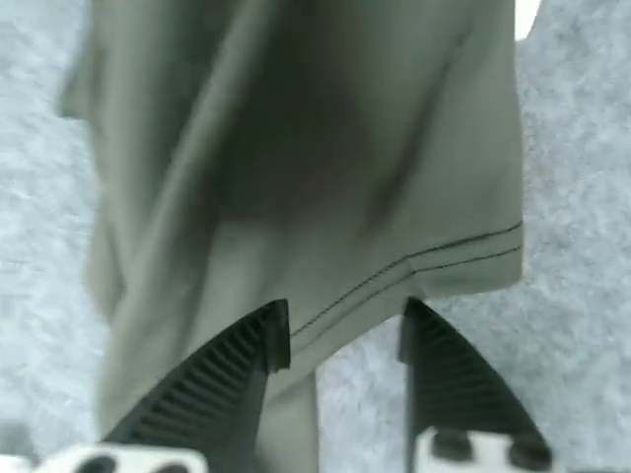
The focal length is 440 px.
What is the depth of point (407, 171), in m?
0.16
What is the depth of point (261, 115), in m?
0.17
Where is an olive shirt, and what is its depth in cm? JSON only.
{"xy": [315, 148], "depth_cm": 16.7}
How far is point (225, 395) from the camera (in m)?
0.09
